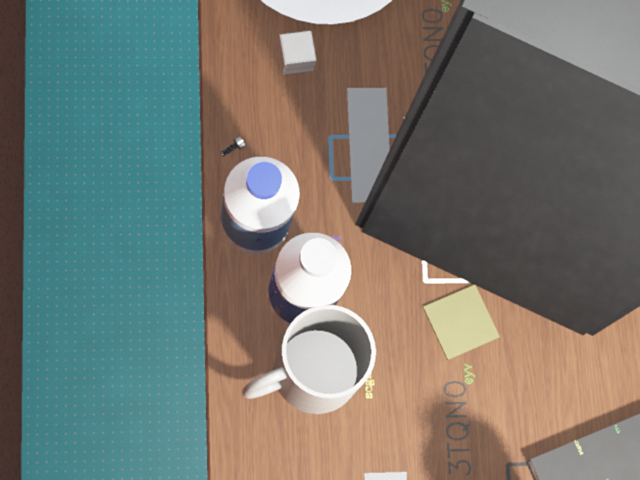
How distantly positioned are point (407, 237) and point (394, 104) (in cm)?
15.1

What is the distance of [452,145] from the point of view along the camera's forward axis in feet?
3.505

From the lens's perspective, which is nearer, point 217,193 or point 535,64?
point 535,64

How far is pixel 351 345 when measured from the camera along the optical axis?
132.2 cm

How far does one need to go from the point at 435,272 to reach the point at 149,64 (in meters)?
1.087

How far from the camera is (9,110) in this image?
206.4 cm

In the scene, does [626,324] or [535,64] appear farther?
[626,324]

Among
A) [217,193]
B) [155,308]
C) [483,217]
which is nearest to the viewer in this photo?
[483,217]

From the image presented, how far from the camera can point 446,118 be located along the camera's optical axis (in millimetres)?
1026

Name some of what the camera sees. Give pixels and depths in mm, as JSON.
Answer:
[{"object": "bottle", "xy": [258, 205], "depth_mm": 1243}, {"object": "cube", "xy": [296, 52], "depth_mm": 1372}]

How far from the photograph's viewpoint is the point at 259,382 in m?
1.234

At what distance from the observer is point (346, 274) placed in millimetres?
1238

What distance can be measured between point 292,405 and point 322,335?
70 millimetres

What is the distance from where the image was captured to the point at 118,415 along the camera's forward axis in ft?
7.211

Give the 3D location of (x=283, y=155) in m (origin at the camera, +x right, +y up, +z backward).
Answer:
(-0.034, 0.080, -1.378)

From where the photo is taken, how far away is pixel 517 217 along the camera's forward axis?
1.148 metres

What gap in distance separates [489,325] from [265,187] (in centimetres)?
27.0

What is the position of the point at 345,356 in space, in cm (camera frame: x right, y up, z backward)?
(2.3, -10.6, -133.4)
